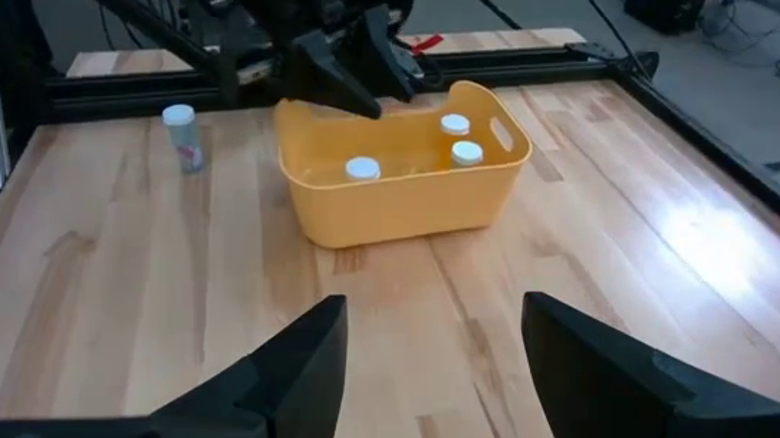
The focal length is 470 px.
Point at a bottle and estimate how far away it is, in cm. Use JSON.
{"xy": [183, 134], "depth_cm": 43.3}
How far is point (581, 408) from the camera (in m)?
0.08
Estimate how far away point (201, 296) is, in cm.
35.2
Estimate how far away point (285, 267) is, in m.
0.38
